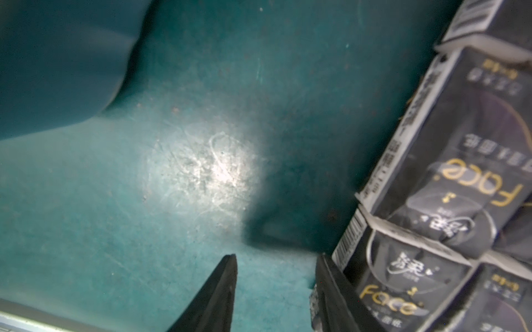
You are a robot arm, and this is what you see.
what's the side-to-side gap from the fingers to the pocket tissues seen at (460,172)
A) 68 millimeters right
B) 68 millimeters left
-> A)
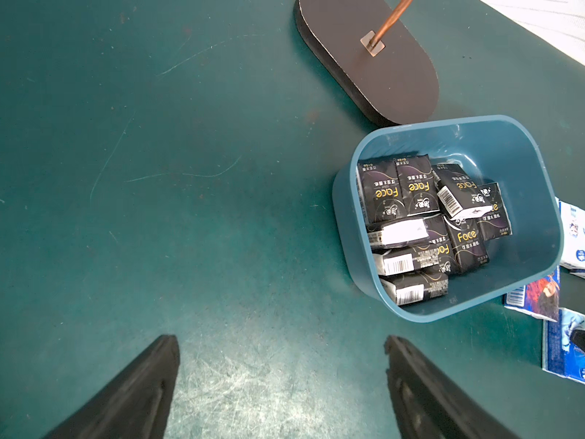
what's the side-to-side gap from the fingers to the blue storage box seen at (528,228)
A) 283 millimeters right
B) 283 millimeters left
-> A)
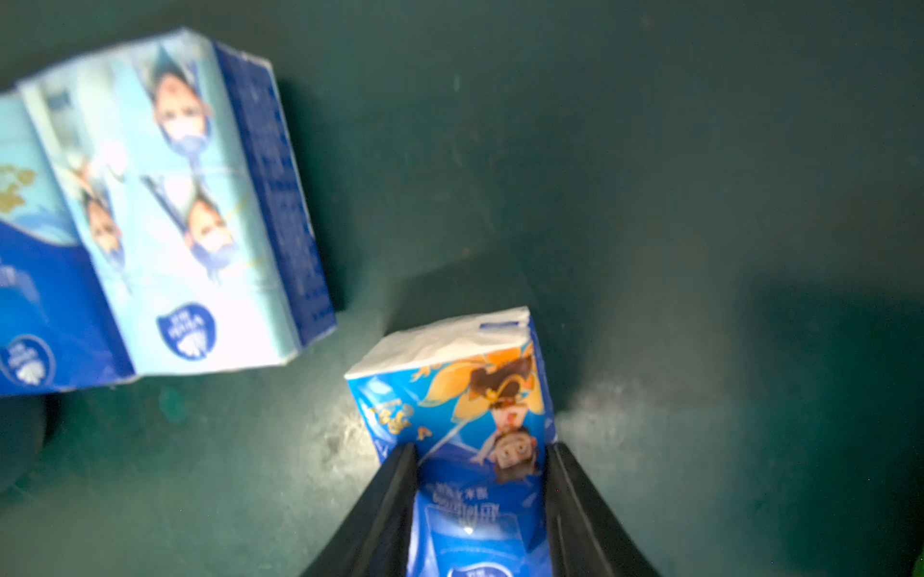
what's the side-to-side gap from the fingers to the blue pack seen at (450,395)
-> 4 millimeters left
